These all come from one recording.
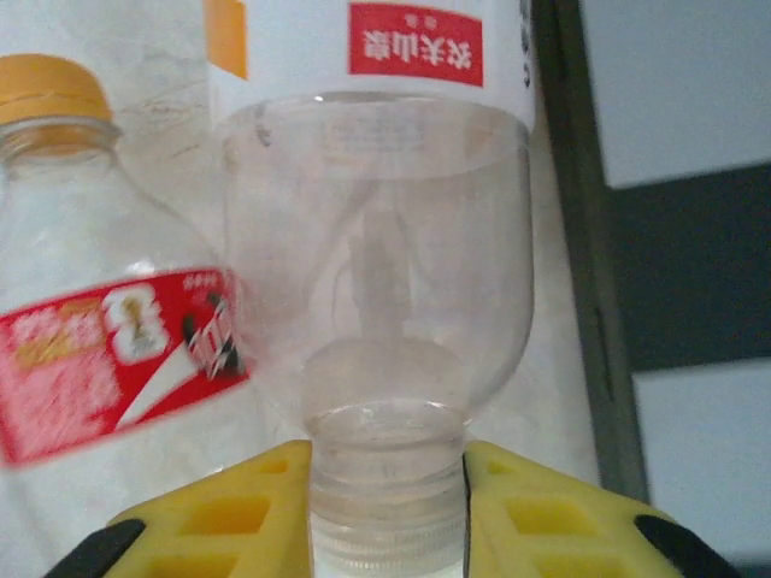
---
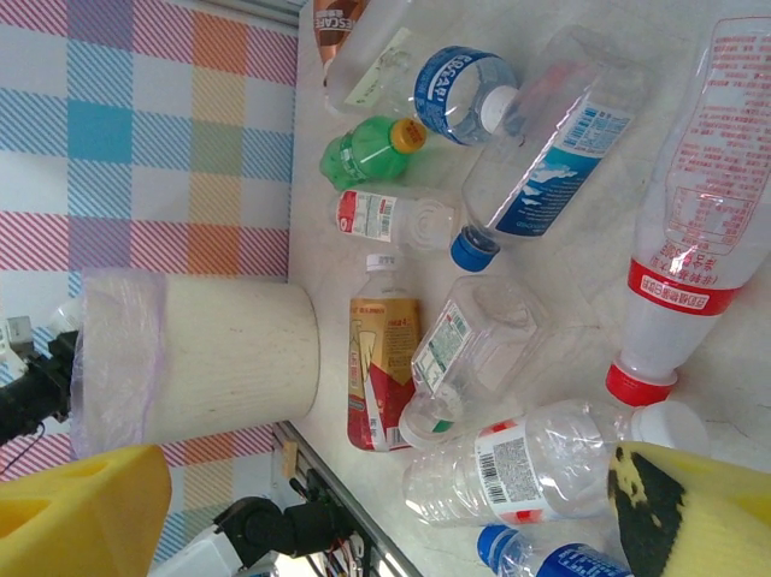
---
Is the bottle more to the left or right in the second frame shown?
right
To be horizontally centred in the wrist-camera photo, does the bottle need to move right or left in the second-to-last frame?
right
